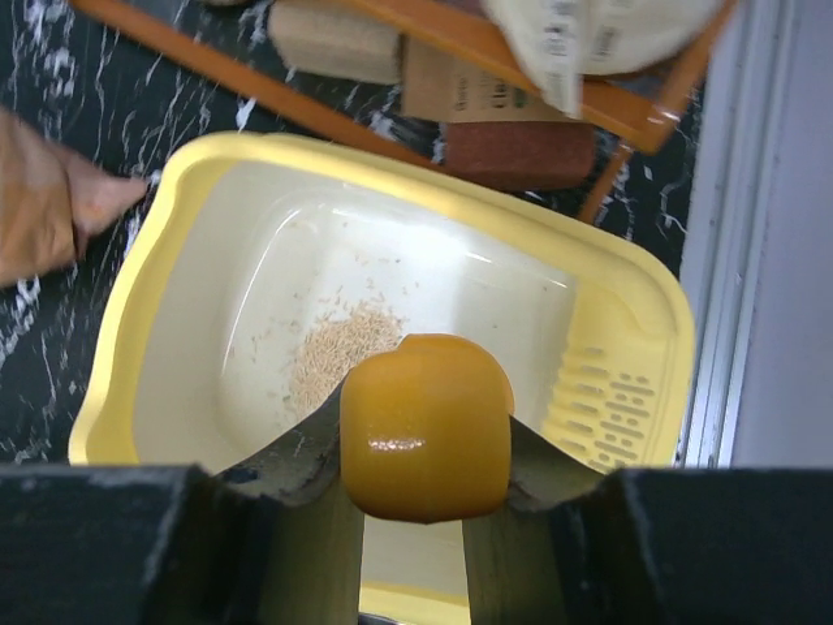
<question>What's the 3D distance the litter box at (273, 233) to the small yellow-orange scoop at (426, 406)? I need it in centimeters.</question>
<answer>about 39 cm</answer>
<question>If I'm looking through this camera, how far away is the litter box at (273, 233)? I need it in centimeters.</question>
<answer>about 43 cm</answer>
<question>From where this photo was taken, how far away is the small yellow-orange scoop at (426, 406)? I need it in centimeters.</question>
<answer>about 7 cm</answer>
